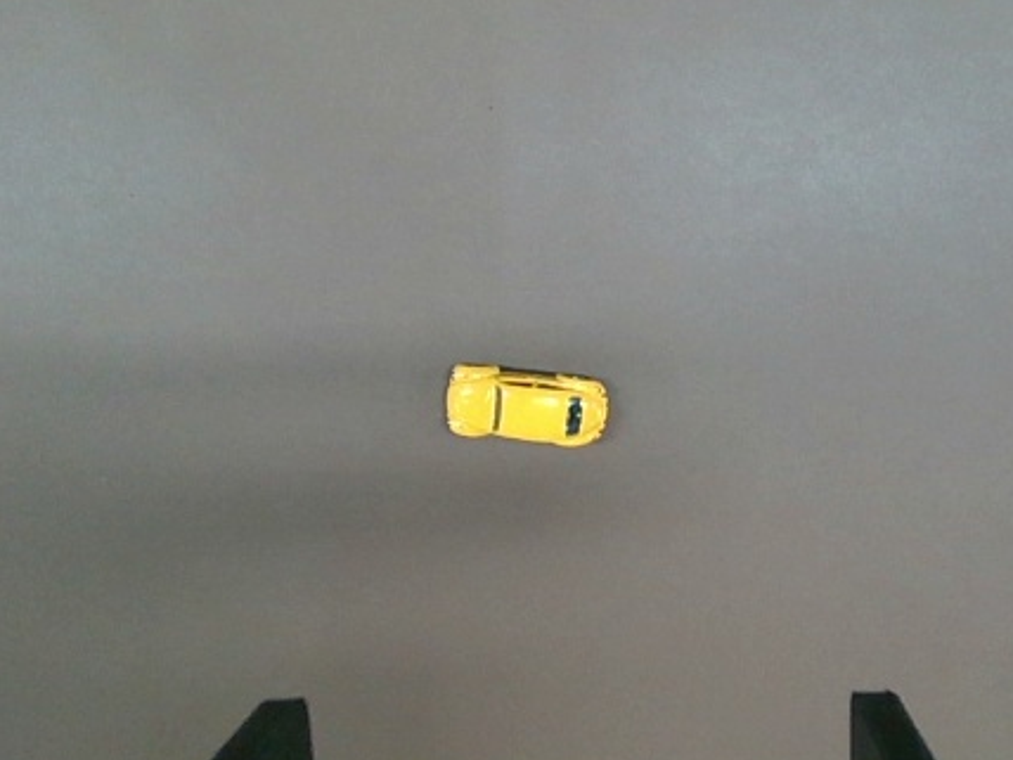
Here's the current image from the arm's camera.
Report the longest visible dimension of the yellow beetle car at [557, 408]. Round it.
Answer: 10 centimeters
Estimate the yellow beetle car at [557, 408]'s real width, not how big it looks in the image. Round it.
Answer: 5 centimeters
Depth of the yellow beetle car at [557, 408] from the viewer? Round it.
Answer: 58 centimeters
